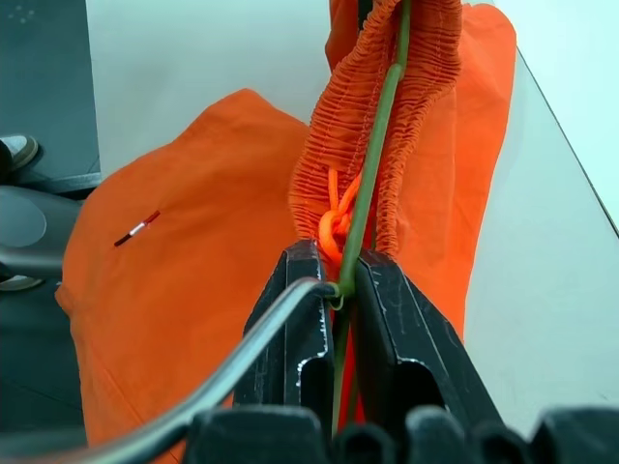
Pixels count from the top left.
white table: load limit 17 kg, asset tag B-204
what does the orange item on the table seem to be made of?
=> It looks like it's made of woven fabric.
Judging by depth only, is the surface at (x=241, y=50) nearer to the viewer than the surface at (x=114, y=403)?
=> no
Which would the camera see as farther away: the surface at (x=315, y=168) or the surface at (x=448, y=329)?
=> That would be the surface at (x=315, y=168).
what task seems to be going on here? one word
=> Hanging
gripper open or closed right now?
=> Mostly closed, gripping something
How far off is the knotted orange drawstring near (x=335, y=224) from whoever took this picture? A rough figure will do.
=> Estimated at 4 inches.
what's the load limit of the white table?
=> The white table's load limit is 17 kg.
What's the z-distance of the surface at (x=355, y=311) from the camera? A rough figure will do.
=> Roughly 3 inches.
